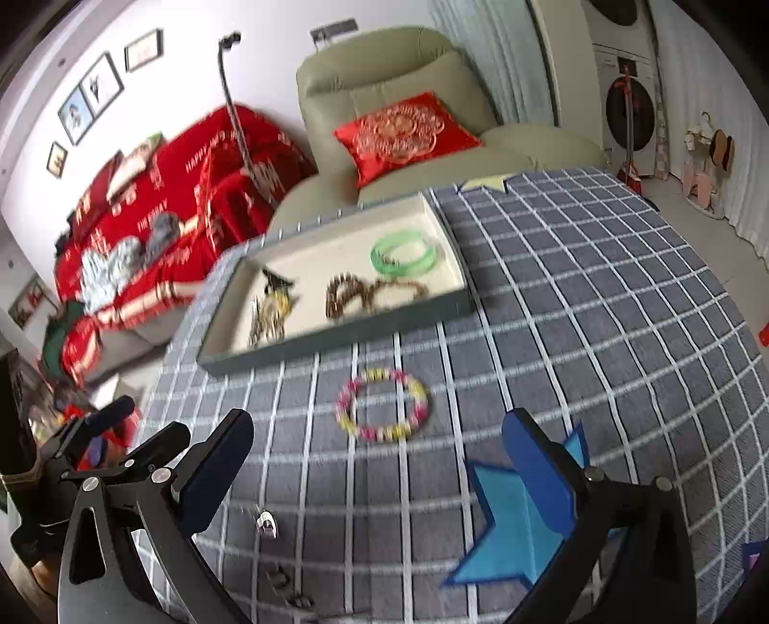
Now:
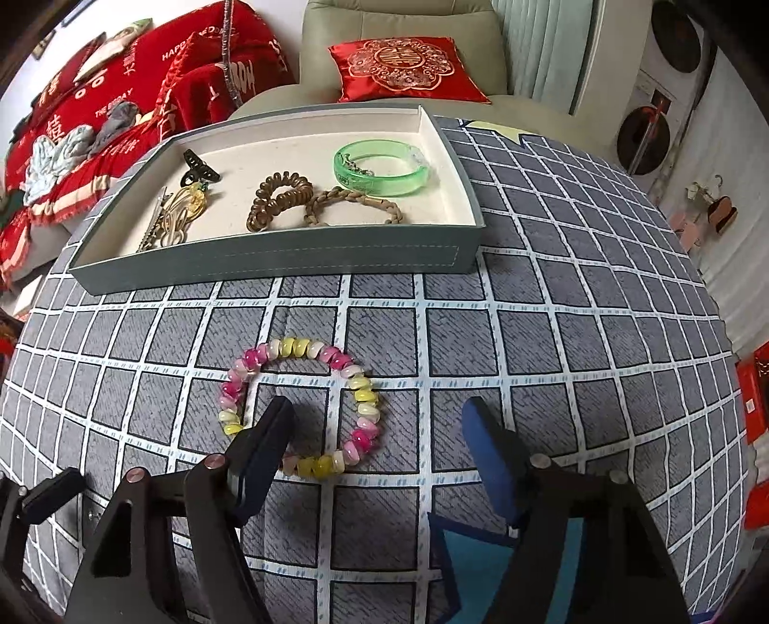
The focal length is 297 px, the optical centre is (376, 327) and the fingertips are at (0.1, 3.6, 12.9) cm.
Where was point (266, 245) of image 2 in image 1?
[345, 330]
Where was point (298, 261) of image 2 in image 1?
[366, 333]
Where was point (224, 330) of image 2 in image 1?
[328, 382]
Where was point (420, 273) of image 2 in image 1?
[440, 322]
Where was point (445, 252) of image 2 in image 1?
[450, 307]
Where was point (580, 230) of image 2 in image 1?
[556, 251]
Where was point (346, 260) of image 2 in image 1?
[394, 325]
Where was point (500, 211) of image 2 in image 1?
[491, 261]
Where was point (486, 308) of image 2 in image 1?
[484, 334]
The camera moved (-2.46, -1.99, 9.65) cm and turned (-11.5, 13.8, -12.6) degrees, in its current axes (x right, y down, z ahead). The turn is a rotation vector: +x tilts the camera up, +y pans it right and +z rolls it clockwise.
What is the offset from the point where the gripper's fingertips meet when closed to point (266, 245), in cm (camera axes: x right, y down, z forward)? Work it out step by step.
Match in image 1: (345, 330)
Lens distortion: small
Corrected for the turn = (345, 330) rotated by (11.5, -13.8, 12.6) degrees = (275, 253)
Shift in x = 275 − 266 = 9 px, too small to triangulate
Depth ≈ 13.5 cm
Right of the camera ≈ -5.4 cm
Down from the camera ≈ -4.1 cm
From the fingertips = (right, down, depth) − fingertips = (-5.4, -4.1, 13.5) − (0.1, 3.6, 12.9) = (-5.5, -7.7, 0.6) cm
If I closed now, would that point be between the fingertips? no
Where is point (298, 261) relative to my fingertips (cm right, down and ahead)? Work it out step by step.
Match in image 1: (366, 333)
Lens distortion: small
Corrected for the turn = (366, 333) rotated by (11.5, -13.8, 12.6) degrees = (298, 261)
Shift in x = 298 − 298 = 0 px, too small to triangulate
Depth ≈ 14.8 cm
Right of the camera ≈ -4.1 cm
Down from the camera ≈ -3.4 cm
From the fingertips = (right, down, depth) − fingertips = (-4.1, -3.4, 14.8) − (0.1, 3.6, 12.9) = (-4.2, -7.0, 1.9) cm
If I closed now, would that point be between the fingertips? no
